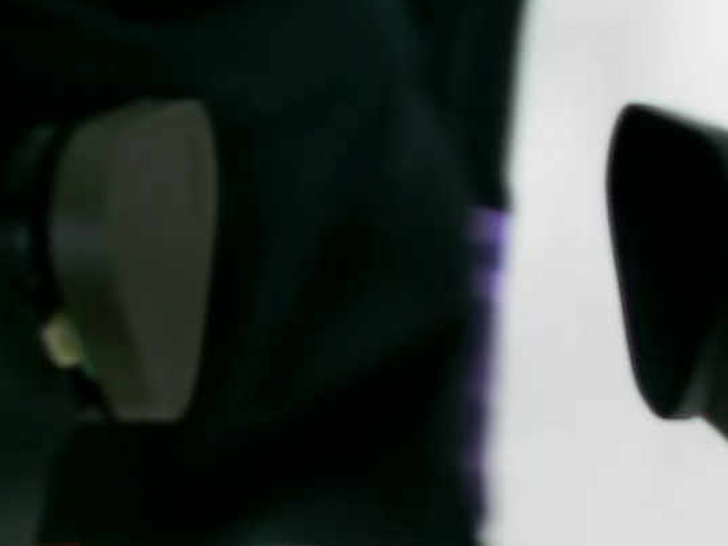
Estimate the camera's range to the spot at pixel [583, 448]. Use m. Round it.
0.20 metres
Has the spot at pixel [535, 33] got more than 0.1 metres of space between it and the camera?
Yes
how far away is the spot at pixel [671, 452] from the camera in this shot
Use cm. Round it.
20 centimetres
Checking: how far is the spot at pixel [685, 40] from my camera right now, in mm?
215 millimetres
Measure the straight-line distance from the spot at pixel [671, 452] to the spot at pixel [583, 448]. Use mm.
23 millimetres
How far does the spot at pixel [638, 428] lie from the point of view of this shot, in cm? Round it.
20 centimetres
